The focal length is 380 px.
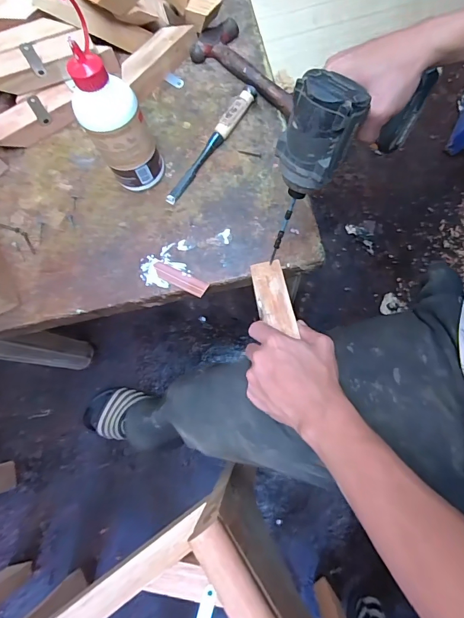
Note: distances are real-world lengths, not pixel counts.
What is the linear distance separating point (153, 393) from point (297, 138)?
81.4 centimetres

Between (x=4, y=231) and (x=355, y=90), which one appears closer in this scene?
(x=355, y=90)

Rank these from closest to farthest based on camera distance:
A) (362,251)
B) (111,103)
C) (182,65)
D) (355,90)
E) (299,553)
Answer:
(355,90)
(111,103)
(182,65)
(299,553)
(362,251)

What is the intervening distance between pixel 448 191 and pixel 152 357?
992 millimetres

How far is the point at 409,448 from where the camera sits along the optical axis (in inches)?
15.88

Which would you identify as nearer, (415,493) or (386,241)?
(415,493)

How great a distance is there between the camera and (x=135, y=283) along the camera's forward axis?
51.8cm

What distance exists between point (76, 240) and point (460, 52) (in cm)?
49.6

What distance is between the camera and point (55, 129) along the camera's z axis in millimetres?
593

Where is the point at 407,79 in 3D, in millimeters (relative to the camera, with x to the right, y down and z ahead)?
(153, -202, 298)

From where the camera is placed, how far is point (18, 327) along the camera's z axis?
523mm

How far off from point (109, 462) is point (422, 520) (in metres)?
0.853

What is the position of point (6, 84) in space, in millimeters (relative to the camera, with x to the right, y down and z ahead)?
(-320, -323, 543)

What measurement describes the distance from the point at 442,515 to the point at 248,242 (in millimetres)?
364

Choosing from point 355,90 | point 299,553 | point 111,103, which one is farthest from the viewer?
point 299,553

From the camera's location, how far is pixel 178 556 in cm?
52.3

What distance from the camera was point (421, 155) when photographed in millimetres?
1073

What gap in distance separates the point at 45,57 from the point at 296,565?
1.066m

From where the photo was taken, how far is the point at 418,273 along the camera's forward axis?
1.011 m

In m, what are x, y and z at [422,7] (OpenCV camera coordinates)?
(0.641, -1.019, 1.120)

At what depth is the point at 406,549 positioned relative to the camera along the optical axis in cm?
27.3

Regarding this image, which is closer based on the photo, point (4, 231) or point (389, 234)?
point (4, 231)

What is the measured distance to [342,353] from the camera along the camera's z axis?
44.5 centimetres
